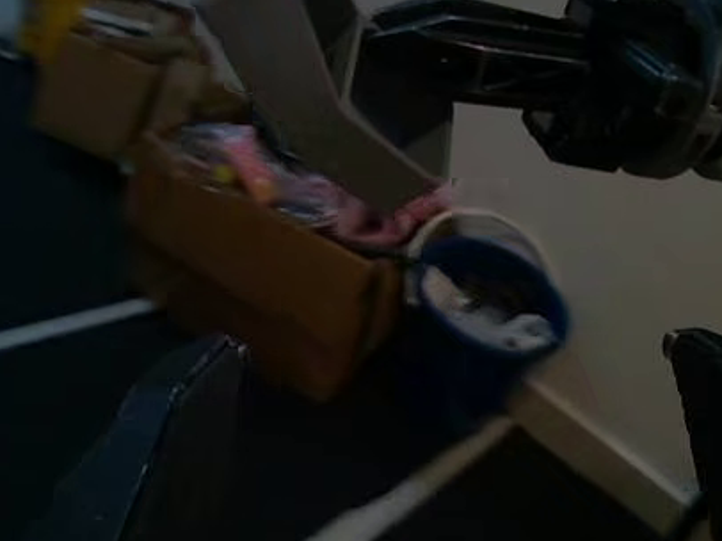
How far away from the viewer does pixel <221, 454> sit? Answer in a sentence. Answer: From the viewpoint of this photo, pixel <221, 454> is 3.7 inches away.
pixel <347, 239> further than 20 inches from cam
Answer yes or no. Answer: Yes.
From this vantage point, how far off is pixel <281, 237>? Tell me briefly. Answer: The distance from the camera to pixel <281, 237> is 41.3 inches.
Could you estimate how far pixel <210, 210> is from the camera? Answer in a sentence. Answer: In this image, the depth of pixel <210, 210> is roughly 42.0 inches.
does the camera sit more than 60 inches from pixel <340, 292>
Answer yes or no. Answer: No.
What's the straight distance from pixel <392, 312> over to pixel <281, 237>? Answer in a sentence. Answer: A string stretched from pixel <392, 312> to pixel <281, 237> would measure 7.8 inches.
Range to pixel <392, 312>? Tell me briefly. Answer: The scene depth at pixel <392, 312> is 42.8 inches.
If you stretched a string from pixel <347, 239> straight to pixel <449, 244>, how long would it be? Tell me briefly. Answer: Between pixel <347, 239> and pixel <449, 244>, the distance is 6.5 inches.
